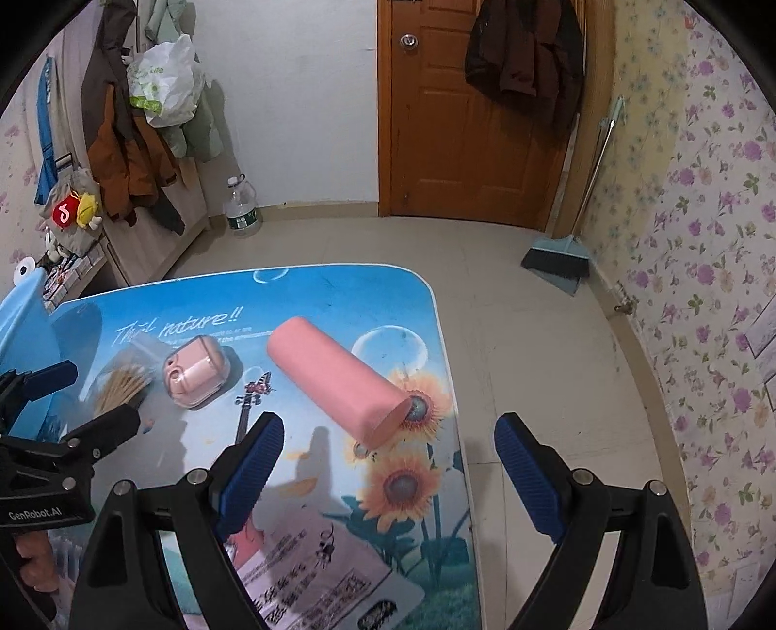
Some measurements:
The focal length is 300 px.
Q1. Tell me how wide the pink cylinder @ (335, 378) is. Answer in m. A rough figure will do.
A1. Approx. 0.03m

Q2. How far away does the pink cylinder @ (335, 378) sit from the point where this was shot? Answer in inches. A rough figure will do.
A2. Approx. 6in

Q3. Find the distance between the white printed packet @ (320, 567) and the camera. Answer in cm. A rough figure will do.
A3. Approx. 10cm

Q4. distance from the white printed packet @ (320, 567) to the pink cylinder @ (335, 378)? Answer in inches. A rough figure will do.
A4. Approx. 4in

